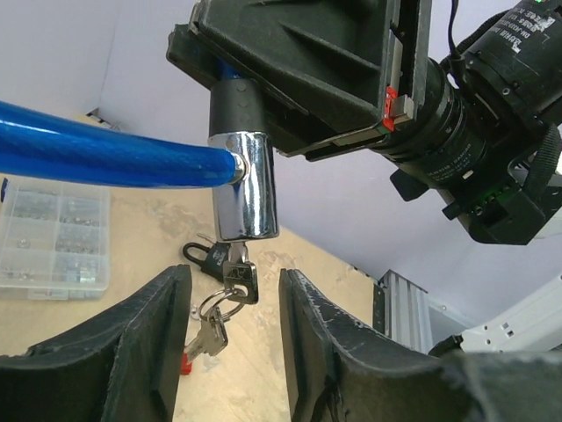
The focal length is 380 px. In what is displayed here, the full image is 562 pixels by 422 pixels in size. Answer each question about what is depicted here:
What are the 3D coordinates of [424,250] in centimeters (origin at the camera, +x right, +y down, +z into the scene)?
(29.7, 8.1, 81.1)

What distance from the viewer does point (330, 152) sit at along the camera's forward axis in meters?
0.199

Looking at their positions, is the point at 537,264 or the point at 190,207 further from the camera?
the point at 537,264

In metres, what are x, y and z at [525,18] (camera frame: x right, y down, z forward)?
(0.132, -0.104, 0.215)

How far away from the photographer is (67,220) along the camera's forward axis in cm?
50.5

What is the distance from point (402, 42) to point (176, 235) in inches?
20.41

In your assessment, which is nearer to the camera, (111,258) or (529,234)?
(529,234)

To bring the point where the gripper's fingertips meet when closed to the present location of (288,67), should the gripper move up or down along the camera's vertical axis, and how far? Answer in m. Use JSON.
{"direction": "up", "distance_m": 0.080}

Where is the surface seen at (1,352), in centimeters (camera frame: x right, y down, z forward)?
(-30.2, 15.3, 38.3)

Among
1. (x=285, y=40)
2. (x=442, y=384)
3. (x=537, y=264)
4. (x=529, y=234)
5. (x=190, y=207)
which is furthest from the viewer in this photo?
(x=537, y=264)

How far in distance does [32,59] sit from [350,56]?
585 millimetres

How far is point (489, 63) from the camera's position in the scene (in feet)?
0.727

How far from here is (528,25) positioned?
213 mm

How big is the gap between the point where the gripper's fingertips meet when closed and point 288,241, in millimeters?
623

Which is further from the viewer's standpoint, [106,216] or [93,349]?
[106,216]

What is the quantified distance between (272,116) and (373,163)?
59.0 centimetres

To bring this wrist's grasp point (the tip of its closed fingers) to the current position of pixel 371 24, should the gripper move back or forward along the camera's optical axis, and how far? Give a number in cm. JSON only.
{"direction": "forward", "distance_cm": 3.3}

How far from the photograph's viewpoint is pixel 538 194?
0.255 m

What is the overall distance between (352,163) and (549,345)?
0.414m

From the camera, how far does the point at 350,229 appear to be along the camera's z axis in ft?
2.702

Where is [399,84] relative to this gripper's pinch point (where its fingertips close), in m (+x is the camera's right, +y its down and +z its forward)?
(0.073, -0.084, 0.035)

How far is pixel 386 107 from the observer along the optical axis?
6.74 inches

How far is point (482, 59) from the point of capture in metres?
0.224

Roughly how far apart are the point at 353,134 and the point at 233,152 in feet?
0.211

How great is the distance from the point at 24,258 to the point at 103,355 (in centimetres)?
46.3

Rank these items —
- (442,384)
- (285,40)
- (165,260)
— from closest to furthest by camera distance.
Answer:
(442,384), (285,40), (165,260)

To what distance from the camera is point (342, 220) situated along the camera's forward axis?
81.5cm
